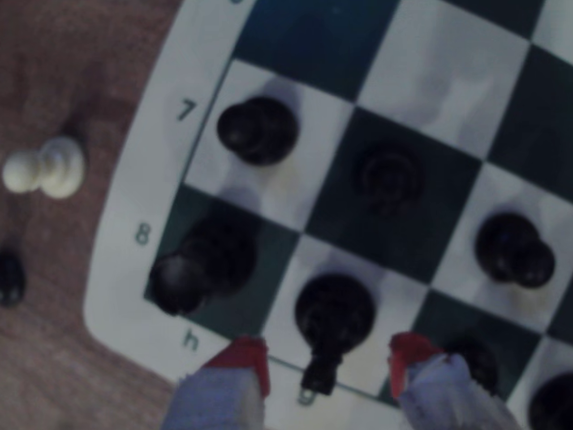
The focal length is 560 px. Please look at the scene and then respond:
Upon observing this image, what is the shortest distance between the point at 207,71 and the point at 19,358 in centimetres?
11.6

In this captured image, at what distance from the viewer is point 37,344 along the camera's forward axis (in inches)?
6.36

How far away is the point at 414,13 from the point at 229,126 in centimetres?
5.9

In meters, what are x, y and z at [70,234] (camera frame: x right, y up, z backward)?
(-0.066, -0.005, -0.154)

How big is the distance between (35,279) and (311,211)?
0.302 feet

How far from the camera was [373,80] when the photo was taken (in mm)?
136

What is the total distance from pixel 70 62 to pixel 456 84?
0.367 feet

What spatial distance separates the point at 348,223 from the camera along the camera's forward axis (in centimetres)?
14.1

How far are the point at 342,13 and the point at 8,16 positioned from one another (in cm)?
11.4

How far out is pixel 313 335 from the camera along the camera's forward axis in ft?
0.410

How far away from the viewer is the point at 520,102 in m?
0.130

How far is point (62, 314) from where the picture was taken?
15.8 centimetres

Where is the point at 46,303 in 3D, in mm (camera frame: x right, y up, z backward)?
(-78, -27, -159)

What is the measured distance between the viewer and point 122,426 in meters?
0.160

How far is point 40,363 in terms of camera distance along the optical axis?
163 millimetres

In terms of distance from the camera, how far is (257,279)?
0.479ft

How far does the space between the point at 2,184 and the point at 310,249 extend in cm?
10.3

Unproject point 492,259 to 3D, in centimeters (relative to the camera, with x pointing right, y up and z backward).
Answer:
(5.0, -1.1, -12.8)
